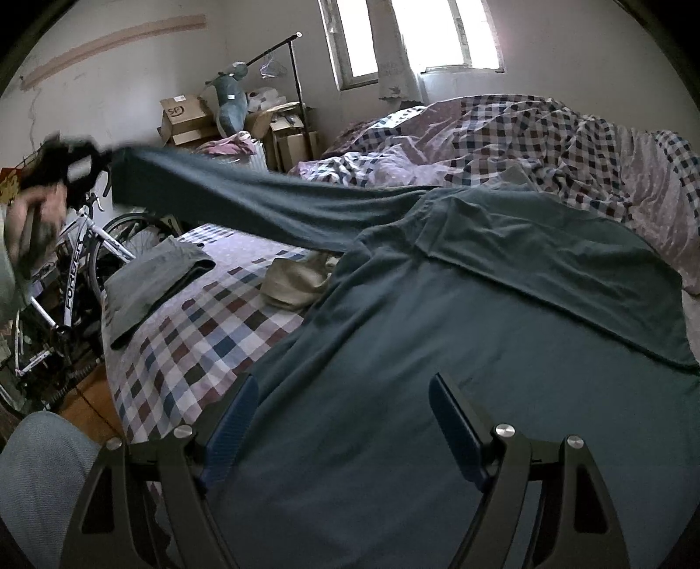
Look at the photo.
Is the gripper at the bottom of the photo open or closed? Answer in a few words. It is open.
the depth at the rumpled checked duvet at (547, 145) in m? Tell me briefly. The distance from the camera to the rumpled checked duvet at (547, 145) is 0.509m.
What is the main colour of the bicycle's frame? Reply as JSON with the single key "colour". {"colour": "white"}
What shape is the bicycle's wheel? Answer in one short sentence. The bicycle's wheel is round.
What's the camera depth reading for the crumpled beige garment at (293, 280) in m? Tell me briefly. In camera coordinates, the crumpled beige garment at (293, 280) has a depth of 0.324m.
